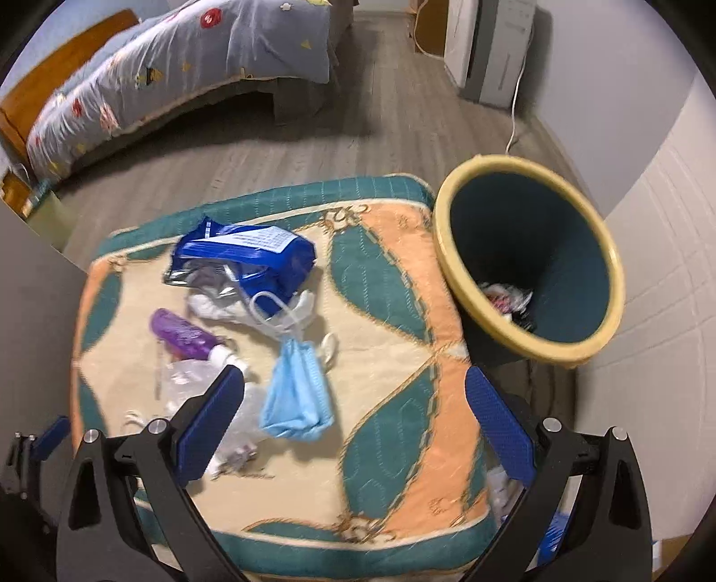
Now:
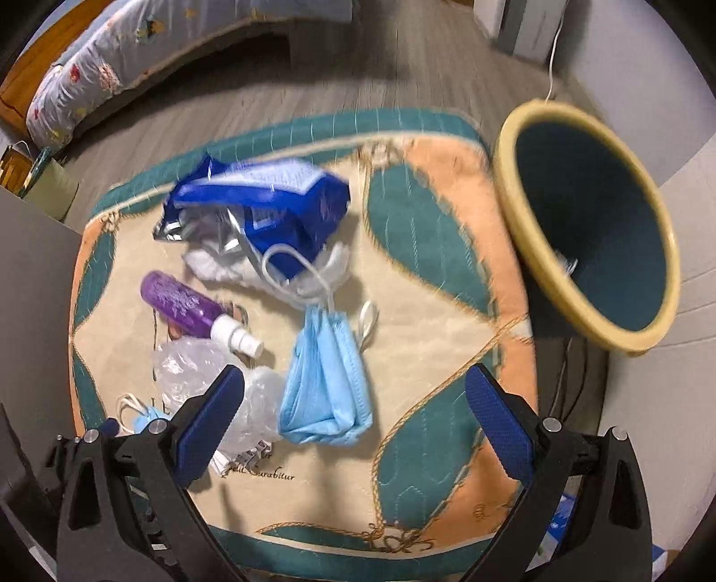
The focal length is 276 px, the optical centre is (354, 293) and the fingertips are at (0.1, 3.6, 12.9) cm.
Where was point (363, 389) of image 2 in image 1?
[325, 398]
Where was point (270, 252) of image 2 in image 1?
[256, 296]
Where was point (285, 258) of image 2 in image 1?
[267, 300]
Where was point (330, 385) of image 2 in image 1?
[300, 393]
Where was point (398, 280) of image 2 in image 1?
[353, 317]
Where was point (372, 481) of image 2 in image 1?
[339, 477]
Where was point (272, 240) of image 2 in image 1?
[257, 288]
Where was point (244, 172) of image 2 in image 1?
[235, 234]
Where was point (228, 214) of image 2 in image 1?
[224, 267]
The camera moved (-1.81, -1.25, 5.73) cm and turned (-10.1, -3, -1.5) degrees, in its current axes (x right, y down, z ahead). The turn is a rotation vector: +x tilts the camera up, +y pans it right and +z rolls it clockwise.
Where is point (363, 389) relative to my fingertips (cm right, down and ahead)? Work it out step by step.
Match in image 1: (325, 398)
Lens distortion: small
Without the rotation = (325, 398) rotated by (10.1, 3, 1.5) degrees = (339, 344)
Parallax in y = 344 - 389 = -45 px
Pixels from centre = 344 - 293 = 51 px
Depth = (focal length × move down - pixels from centre × move ahead) / parallax = (276 × (-1.25) - 51 × 5.73) / (-45) = (-345 - 292.23) / (-45) = -637.23 / (-45) = 14.2 cm
Right of the camera ≈ 0.5 cm
Down from the camera ≈ 5.2 cm
Offset = (right, down, depth) - fingertips = (0.5, 5.2, 14.2) - (0.1, 3.6, 12.9) = (0.4, 1.6, 1.3) cm
Is that point where the fingertips would close? no
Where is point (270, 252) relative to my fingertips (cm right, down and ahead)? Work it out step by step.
Match in image 1: (256, 296)
Lens distortion: small
Without the rotation = (256, 296) rotated by (10.1, 3, 1.5) degrees = (271, 245)
Parallax in y = 245 - 252 = -7 px, too small to triangulate
Depth by eye ≈ 15.1 cm
Right of the camera ≈ -4.8 cm
Down from the camera ≈ -2.3 cm
Offset = (right, down, depth) - fingertips = (-4.8, -2.3, 15.1) - (0.1, 3.6, 12.9) = (-4.9, -5.9, 2.2) cm
Is that point where the fingertips would close? no
